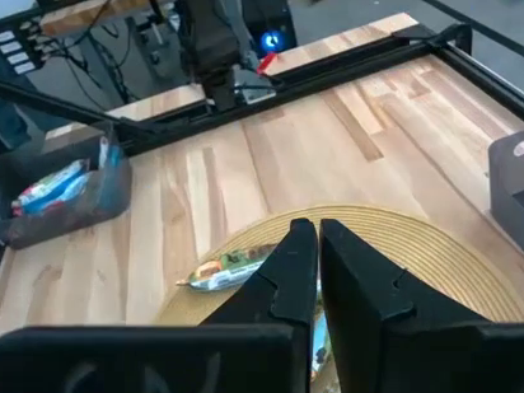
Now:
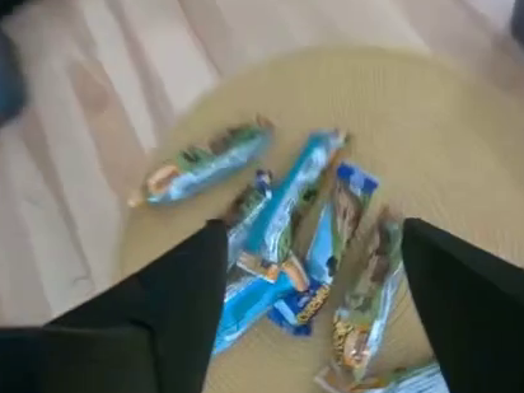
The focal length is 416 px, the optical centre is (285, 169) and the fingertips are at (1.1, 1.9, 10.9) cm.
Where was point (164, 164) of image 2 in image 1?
[211, 260]
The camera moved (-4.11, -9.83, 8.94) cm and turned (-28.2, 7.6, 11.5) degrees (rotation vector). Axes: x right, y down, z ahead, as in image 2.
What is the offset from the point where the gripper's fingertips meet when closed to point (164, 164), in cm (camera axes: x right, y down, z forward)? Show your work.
Same point in image 1: (211, 260)
Lens distortion: small
Without the rotation = (211, 260) rotated by (28.2, -7.6, -11.5) degrees = (150, 71)
Shift in y = 71 − 164 = -93 px
Pixels from centre = 71 − 169 = -98 px
Depth = (focal length × move down − pixels from centre × move ahead) ÷ shift = (416 × (-9.83) − (-98) × 8.94) ÷ (-93) = (-4089.28 − (-876.12)) ÷ (-93) = -3213.16 ÷ (-93) = 34.6 cm
Right of the camera = (x − centre x) × depth ÷ focal length = (164 − 285) × 34.6 ÷ 416 = -10.1 cm
Down from the camera = (y − centre y) × depth ÷ focal length = (164 − 169) × 34.6 ÷ 416 = -0.4 cm
From the fingertips = (right, down, depth) − fingertips = (-10.1, -0.4, 34.6) − (1.1, 1.9, 10.9) = (-11.2, -2.3, 23.7) cm
Between the fingers? no
